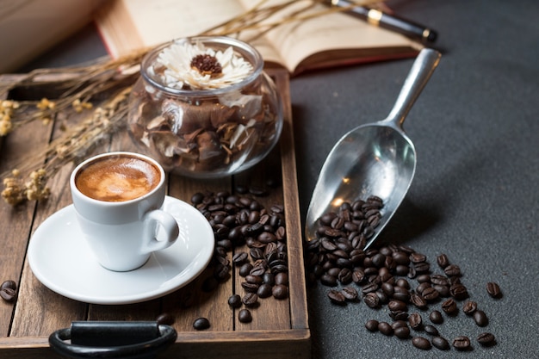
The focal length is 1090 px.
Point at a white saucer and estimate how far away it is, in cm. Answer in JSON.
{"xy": [109, 286], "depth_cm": 68.6}
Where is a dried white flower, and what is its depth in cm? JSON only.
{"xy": [200, 66], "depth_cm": 77.4}
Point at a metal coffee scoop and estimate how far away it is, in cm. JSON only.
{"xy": [372, 157], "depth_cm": 81.6}
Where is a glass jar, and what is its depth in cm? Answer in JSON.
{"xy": [206, 116], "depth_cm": 76.1}
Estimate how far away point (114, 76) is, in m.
0.894
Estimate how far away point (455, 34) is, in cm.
104.4
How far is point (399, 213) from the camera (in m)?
0.799
